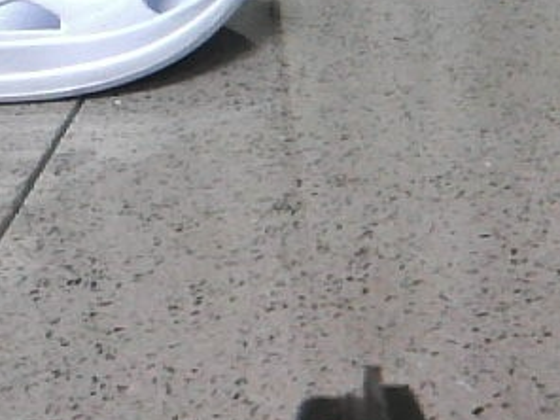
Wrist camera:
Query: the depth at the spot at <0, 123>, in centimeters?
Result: 35.8
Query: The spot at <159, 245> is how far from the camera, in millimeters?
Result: 273
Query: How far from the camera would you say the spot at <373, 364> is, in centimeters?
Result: 21.8
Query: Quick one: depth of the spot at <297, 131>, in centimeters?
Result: 32.4
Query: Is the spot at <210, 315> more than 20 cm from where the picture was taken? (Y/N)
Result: Y
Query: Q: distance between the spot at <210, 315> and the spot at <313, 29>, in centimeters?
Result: 20.0
